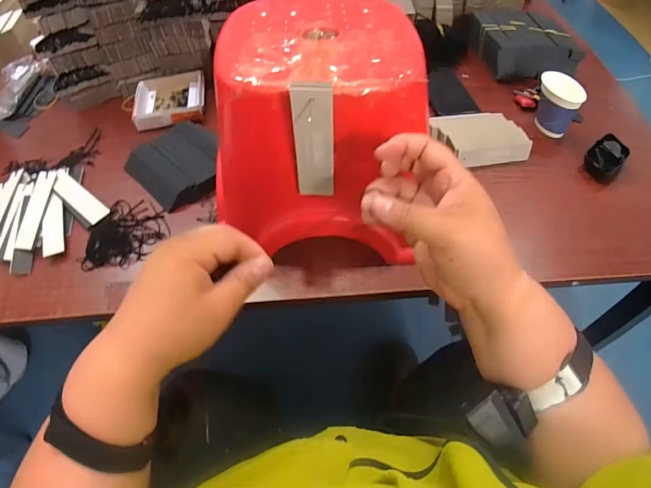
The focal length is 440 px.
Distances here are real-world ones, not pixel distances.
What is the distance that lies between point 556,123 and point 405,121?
0.42 metres

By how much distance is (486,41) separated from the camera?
2.326 ft

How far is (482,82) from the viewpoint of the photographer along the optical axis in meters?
0.73

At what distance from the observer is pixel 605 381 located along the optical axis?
0.29 metres

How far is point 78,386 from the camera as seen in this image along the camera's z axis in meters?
0.24

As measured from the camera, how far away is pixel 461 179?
11.67 inches

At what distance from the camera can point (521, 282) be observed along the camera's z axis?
289mm

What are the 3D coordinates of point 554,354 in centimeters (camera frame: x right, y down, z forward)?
(16.9, 7.1, 28.2)

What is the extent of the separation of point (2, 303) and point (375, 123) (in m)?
0.52

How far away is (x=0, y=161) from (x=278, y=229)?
0.57 m

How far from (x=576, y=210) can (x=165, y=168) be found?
0.58 meters

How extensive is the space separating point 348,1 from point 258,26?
112mm

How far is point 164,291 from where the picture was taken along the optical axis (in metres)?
0.26

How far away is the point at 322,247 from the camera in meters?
0.52

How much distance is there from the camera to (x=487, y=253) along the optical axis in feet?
0.92

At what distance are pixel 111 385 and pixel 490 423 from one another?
256mm

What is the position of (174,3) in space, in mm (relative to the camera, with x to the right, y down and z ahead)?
(-203, -373, 569)

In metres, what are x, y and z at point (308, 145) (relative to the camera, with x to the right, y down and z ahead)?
(-0.012, -0.084, 0.374)
